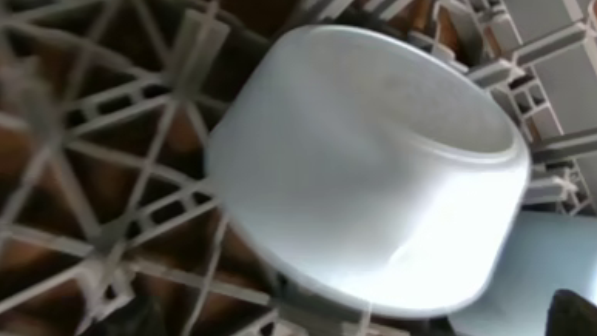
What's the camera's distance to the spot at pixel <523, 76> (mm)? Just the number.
283

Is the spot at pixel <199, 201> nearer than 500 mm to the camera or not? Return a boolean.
true

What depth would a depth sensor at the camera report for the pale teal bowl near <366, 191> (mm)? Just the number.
144

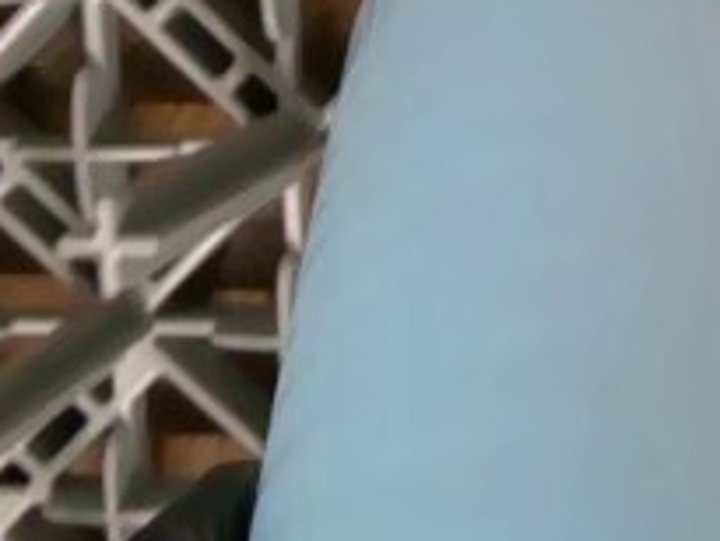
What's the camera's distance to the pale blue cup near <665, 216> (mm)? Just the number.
77

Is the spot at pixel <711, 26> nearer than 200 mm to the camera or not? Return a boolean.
true

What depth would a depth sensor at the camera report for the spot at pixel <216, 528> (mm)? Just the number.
88

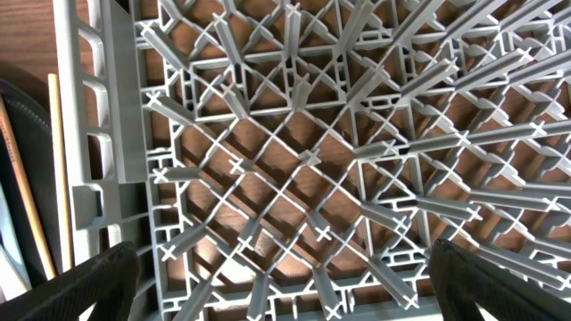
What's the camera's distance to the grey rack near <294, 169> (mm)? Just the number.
277

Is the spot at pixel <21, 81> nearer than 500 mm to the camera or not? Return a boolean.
true

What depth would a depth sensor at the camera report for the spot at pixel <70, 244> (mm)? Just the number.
277

